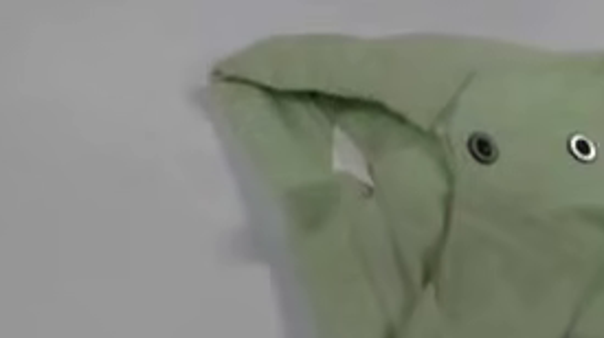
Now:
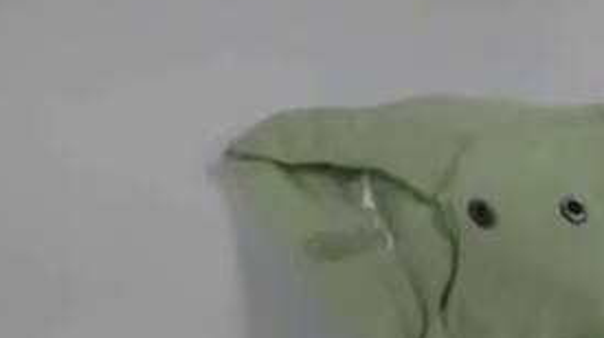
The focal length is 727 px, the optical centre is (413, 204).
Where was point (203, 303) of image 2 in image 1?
[179, 239]
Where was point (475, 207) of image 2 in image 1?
[476, 141]
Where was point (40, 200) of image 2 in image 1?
[11, 124]
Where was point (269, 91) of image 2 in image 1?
[264, 27]
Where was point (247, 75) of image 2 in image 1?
[241, 10]
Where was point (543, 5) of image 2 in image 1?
out of view
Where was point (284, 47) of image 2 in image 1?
out of view
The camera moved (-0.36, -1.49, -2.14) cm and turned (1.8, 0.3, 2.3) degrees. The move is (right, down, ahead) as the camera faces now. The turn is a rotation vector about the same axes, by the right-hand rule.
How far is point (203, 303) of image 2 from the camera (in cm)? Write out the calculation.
Same point in image 1: (179, 239)
Lens distortion: small
With the camera's turn undone = (179, 239) rotated by (-1.8, -0.3, -2.3) degrees = (176, 271)
Shift in y = 271 - 303 = -32 px
Pixels from centre = 271 - 204 = 67 px
Depth = (focal length * move down - pixels from centre * move ahead) / shift = (727 * (-1.49) - 67 * (-2.14)) / (-32) = (-1083.23 - (-143.38)) / (-32) = -939.85 / (-32) = 29.4 cm
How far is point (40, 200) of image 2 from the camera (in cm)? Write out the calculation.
Same point in image 1: (11, 124)
Lens distortion: small
With the camera's turn undone = (11, 124) rotated by (-1.8, -0.3, -2.3) degrees = (5, 163)
Shift in y = 163 - 200 = -37 px
Pixels from centre = 163 - 204 = -41 px
Depth = (focal length * move down - pixels from centre * move ahead) / shift = (727 * (-1.49) - (-41) * (-2.14)) / (-37) = (-1083.23 - 87.74) / (-37) = -1170.97 / (-37) = 31.6 cm
